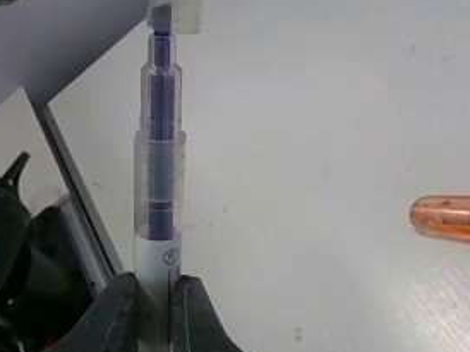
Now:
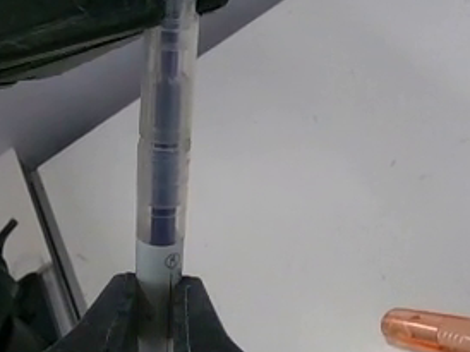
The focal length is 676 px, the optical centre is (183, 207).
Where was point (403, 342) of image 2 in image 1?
[434, 231]
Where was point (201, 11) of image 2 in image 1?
moved
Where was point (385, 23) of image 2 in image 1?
out of view
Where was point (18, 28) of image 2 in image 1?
moved
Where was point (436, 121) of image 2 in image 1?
out of view
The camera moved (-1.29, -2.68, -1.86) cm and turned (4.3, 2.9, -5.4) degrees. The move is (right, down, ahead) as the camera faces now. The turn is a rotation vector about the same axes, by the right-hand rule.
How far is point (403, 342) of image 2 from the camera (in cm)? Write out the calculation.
Same point in image 1: (434, 231)
Lens distortion: small
With the camera's turn undone = (434, 231) rotated by (-4.3, -2.9, 5.4) degrees = (392, 303)
Parallax in y = 303 − 342 = -39 px
Pixels from centre = 303 − 207 = 96 px
Depth = (focal length × move down − pixels from centre × move ahead) / parallax = (676 × (-2.68) − 96 × (-1.86)) / (-39) = (-1811.68 − (-178.56)) / (-39) = -1633.12 / (-39) = 41.9 cm
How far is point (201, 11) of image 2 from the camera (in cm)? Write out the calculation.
Same point in image 1: it moved, so can't triangulate
Depth by eye ≈ 12.2 cm
